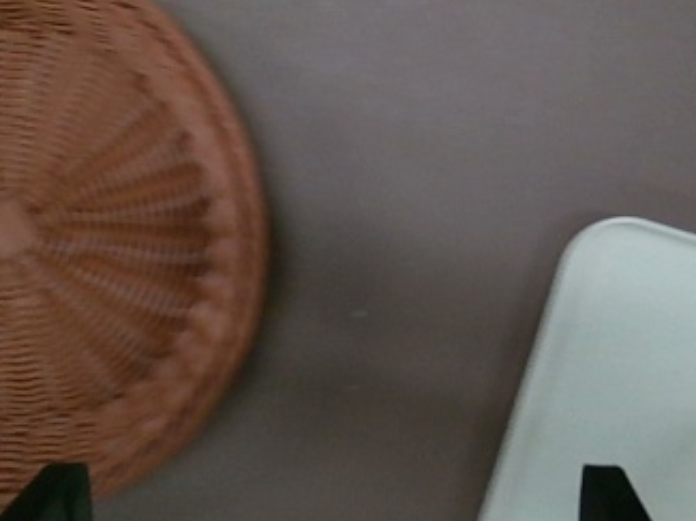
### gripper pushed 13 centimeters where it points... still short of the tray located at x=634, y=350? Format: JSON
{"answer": true}

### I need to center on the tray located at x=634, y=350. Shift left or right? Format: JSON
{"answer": "right"}

